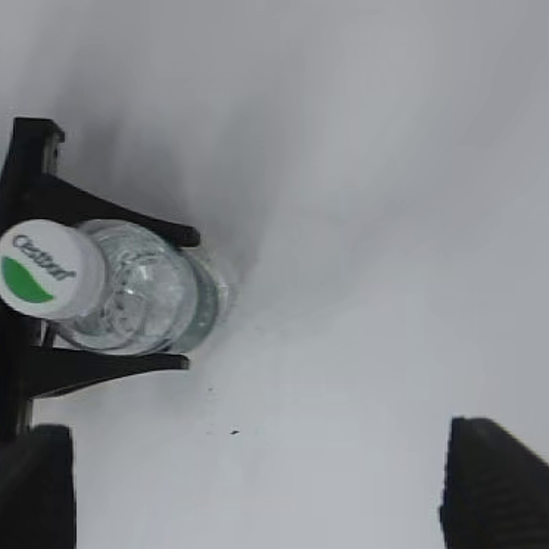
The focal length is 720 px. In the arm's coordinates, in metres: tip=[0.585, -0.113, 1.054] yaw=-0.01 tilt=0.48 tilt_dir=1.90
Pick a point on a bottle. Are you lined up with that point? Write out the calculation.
Bottle: pixel (74, 283)
Where the gripper would land: (340, 385)
Gap right in the image ≈ -0.080 m
Gap up in the image ≈ 0.044 m
Image right, in the arm's axes = (cos(yaw), sin(yaw)) = (cos(-0.01), sin(-0.01)) = (1.000, -0.010)
Image up, in the arm's axes = (-sin(yaw), cos(yaw)) = (0.010, 1.000)
Move = gap right · image right + gap up · image up = -0.080 · (1.000, -0.010) + 0.044 · (0.010, 1.000) = (-0.080, 0.045) m
Target = tip + move = (0.585, -0.113) + (-0.080, 0.045) = (0.505, -0.068) m
Distance to move = √((-0.080)² + 0.045²) = 0.092 m
Lined up (within 0.02 m)? 0.092 ≥ 0.02, so no
